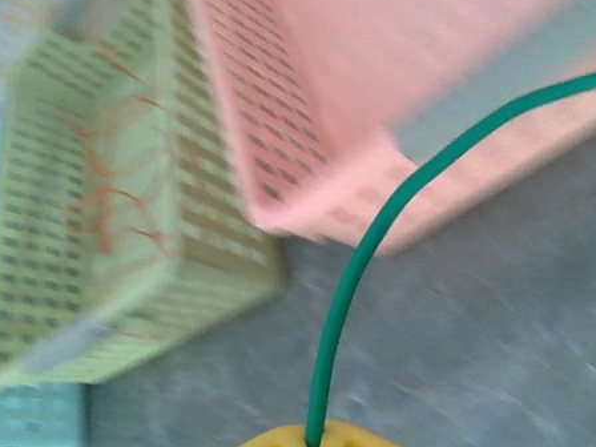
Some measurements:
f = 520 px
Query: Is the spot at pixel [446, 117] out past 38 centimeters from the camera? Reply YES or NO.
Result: NO
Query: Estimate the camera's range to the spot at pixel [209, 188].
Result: 26.8 centimeters
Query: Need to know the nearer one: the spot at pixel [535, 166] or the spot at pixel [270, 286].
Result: the spot at pixel [535, 166]
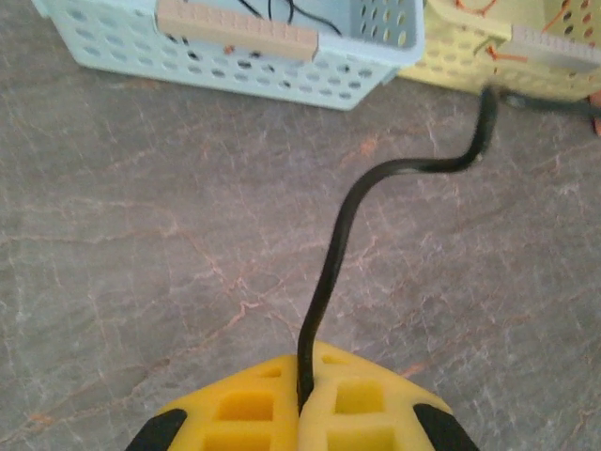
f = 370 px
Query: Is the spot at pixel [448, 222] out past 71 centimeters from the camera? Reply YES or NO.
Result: NO
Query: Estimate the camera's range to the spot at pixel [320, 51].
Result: 19.1 centimeters
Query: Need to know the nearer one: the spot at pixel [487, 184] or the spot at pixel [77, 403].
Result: the spot at pixel [77, 403]
